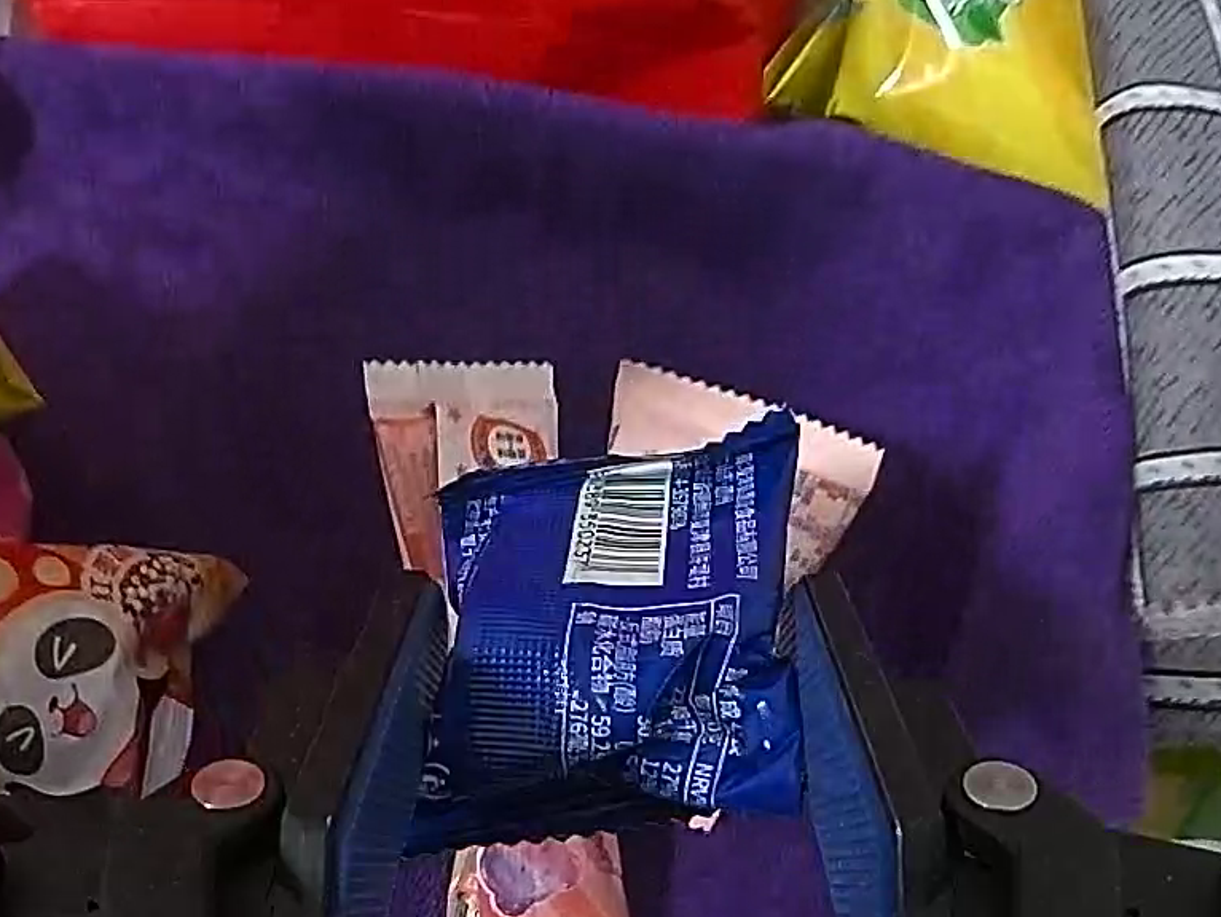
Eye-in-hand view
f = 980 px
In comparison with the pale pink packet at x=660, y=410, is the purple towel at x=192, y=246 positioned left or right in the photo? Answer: left
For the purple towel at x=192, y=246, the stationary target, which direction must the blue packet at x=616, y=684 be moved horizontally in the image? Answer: left
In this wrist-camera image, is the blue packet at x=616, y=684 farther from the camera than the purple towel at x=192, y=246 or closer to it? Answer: closer
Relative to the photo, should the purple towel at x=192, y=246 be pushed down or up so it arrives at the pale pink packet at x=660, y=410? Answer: down
